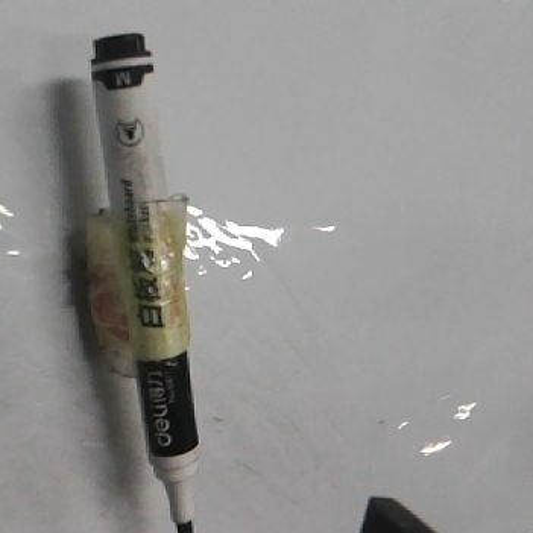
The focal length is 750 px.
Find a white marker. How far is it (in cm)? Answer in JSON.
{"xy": [122, 72], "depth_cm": 17.0}
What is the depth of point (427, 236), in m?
0.275
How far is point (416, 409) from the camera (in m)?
0.293
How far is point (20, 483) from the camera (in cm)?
21.2
